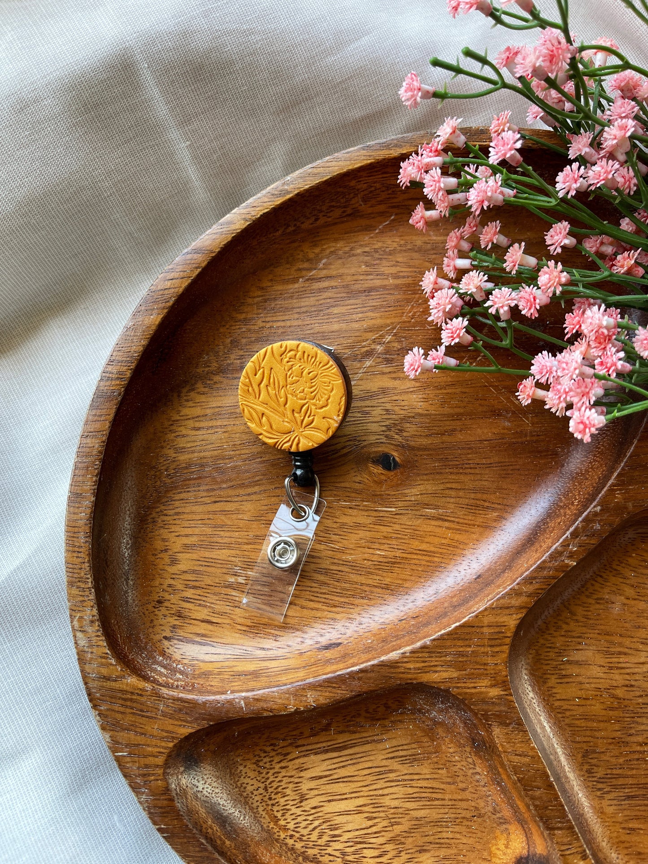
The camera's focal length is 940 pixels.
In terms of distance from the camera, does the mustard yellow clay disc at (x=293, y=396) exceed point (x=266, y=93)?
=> No.
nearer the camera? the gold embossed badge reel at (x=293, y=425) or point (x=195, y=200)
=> The gold embossed badge reel at (x=293, y=425).
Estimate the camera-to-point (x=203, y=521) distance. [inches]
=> Approximately 12.1 inches.
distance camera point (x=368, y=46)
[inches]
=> Approximately 13.4 inches.
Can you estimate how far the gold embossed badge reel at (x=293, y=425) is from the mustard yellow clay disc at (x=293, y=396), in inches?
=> Approximately 0.4 inches.
